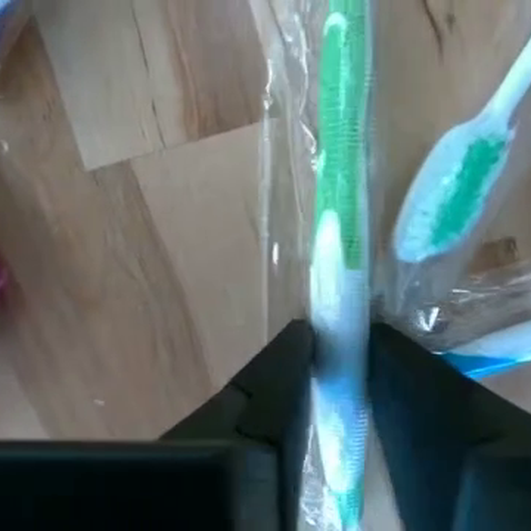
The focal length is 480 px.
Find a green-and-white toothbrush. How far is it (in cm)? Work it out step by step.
Location: (341, 238)
Endpoints: (311, 264), (369, 264)
Apparent span = 369 - 311 = 58 px
Actual span ≈ 1.1 cm
Distance from the camera = focal length · actual span / apparent span = 480 · 1.1 / 58 = 9.1 cm
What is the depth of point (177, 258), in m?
0.097
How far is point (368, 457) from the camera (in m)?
0.100
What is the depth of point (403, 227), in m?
0.093
